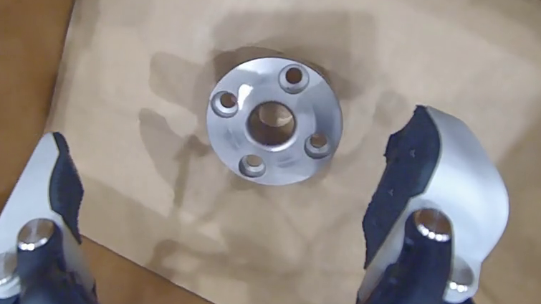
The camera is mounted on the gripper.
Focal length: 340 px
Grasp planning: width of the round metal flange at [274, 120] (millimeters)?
Approx. 57 mm
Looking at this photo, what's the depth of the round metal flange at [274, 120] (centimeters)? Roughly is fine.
Approx. 16 cm
